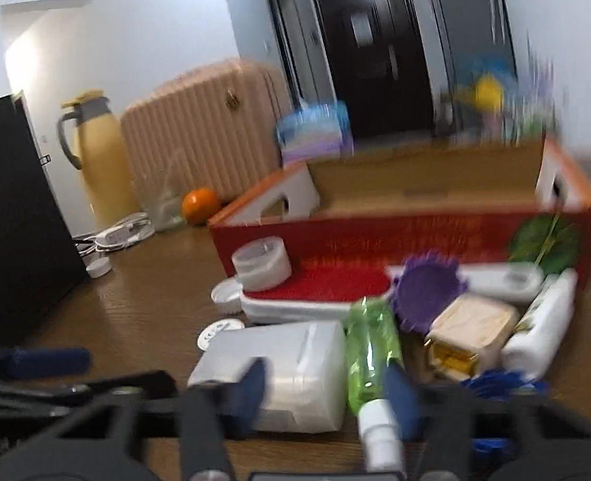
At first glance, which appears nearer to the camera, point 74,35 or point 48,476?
point 48,476

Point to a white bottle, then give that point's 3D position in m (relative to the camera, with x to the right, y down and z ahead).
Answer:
(543,326), at (0.139, 0.046, 0.184)

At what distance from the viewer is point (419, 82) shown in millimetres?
4183

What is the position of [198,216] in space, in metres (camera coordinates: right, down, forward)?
(-0.156, -0.039, 0.614)

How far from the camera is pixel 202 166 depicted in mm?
655

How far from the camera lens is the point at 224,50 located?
264.5 cm

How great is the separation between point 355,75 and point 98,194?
4271mm

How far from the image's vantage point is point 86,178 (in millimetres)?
742

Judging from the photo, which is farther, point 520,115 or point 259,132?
point 520,115

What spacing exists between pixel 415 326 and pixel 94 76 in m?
3.814

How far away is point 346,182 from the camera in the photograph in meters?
0.524

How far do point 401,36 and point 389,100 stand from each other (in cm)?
82.6

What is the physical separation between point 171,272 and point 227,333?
0.262 m

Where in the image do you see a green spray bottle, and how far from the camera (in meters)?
[372,358], 0.205 meters

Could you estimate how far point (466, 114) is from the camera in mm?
2734

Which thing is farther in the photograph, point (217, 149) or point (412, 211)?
point (217, 149)

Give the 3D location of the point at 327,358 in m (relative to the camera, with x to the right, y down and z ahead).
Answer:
(0.016, 0.062, 0.198)

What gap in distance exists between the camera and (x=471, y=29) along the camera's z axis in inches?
94.84

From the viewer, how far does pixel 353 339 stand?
0.742 feet
